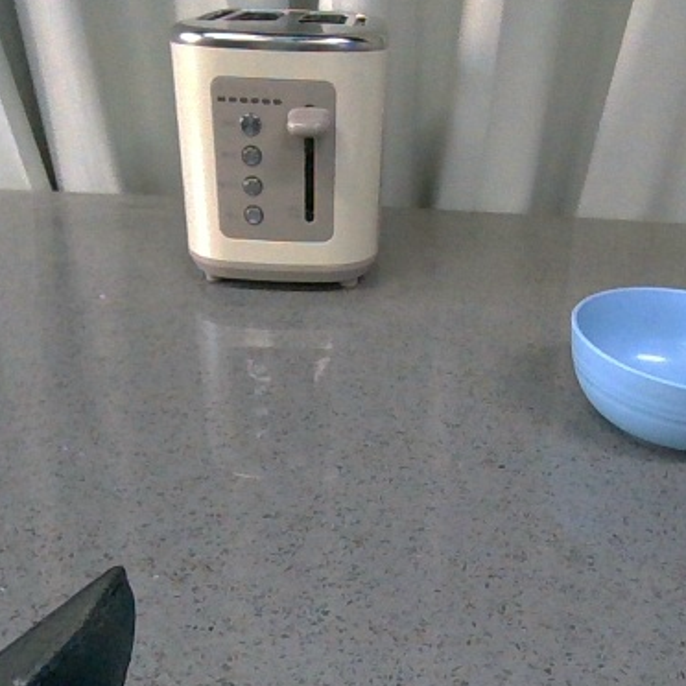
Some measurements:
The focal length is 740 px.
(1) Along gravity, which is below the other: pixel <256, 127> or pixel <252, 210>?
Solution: Pixel <252, 210>
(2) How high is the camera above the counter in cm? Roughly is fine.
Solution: Approx. 22 centimeters
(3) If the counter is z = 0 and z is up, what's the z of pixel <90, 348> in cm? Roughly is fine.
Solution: Approx. 0 centimeters
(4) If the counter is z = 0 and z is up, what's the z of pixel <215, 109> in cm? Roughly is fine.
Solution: Approx. 14 centimeters
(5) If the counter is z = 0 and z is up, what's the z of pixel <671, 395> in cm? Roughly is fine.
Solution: Approx. 5 centimeters
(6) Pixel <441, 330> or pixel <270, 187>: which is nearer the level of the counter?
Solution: Pixel <441, 330>
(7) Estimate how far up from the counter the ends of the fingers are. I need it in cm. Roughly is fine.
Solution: Approx. 15 centimeters
